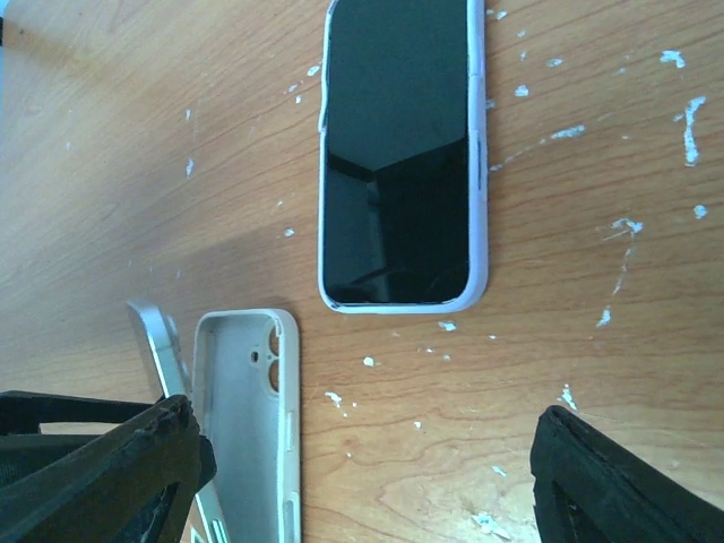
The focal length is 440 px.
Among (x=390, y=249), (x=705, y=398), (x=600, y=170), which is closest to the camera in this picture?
(x=705, y=398)

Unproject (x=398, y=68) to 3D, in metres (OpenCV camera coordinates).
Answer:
(0.015, -0.083, 0.182)

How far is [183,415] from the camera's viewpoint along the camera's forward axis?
0.296ft

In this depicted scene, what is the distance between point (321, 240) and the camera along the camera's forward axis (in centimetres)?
19.9

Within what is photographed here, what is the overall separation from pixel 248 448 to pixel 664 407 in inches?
7.44

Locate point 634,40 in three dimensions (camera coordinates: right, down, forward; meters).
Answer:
(0.088, -0.074, 0.141)

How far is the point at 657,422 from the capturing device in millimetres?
129

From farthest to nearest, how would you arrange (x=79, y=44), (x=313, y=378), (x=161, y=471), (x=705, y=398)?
(x=79, y=44) → (x=313, y=378) → (x=705, y=398) → (x=161, y=471)

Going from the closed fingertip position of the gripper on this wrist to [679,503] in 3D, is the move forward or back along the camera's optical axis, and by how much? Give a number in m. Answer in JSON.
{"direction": "back", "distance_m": 0.038}

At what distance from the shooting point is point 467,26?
0.165m

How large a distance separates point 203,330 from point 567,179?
0.672 feet

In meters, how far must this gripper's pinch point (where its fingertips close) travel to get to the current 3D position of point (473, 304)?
0.083

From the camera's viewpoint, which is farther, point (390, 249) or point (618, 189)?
point (390, 249)

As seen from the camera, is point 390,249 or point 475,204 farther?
point 390,249

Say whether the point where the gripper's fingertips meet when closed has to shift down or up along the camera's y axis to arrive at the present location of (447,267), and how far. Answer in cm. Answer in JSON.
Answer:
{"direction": "up", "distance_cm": 3.3}

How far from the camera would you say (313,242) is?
0.217m

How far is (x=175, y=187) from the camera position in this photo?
298mm

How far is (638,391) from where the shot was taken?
0.434 ft

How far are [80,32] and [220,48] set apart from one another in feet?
0.824

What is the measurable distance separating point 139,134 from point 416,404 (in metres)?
0.295

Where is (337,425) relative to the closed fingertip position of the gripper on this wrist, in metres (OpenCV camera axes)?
(-0.012, 0.038, 0.103)

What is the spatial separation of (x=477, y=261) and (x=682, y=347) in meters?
0.064

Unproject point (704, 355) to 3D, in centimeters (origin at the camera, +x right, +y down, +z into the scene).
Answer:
(9.7, 2.4, 12.4)

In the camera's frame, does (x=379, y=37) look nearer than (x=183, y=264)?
Yes

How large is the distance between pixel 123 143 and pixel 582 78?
33.4 centimetres

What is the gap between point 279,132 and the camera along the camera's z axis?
0.786 ft

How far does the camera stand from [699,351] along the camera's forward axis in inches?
4.90
